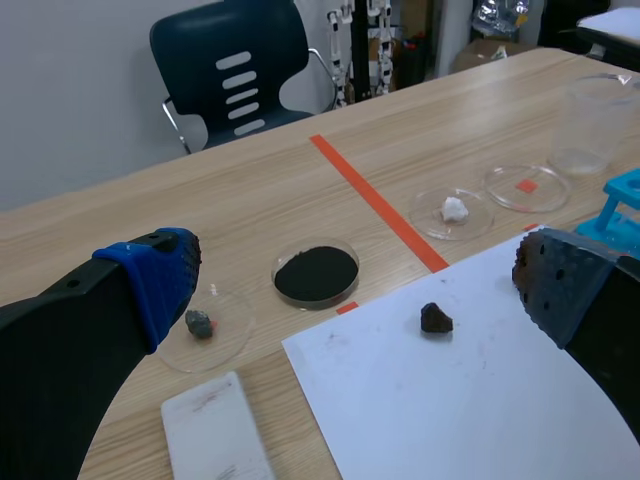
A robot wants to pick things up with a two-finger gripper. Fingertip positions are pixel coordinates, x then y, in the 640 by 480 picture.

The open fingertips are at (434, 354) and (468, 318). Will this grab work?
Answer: No

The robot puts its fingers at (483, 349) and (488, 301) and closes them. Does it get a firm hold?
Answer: No

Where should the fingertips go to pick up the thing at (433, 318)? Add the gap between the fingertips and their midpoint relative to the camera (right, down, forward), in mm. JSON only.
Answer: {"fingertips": [[410, 328], [461, 323]], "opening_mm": 43, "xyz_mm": [95, 66, 330]}

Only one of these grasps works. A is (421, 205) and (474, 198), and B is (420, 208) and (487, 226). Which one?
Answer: B

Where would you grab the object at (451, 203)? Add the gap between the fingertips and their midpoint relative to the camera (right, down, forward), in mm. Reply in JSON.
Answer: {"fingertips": [[431, 210], [477, 215]], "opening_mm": 49, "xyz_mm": [144, -38, 434]}

